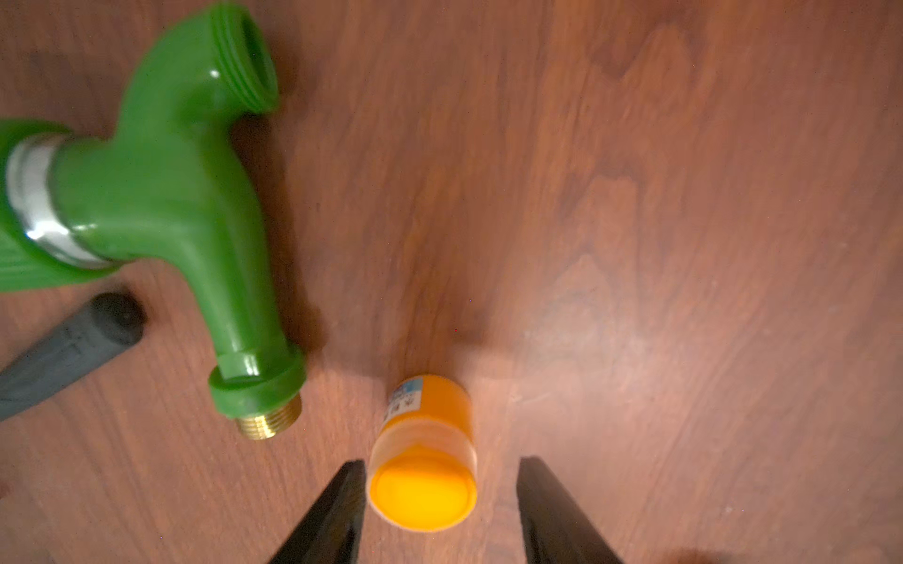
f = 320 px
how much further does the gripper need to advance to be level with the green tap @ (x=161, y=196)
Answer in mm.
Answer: ~12 mm
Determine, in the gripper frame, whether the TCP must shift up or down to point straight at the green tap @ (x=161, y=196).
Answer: up
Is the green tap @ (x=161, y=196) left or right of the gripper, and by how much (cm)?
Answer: 6.6 cm left
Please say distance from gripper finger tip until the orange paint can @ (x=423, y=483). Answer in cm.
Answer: ~1.2 cm
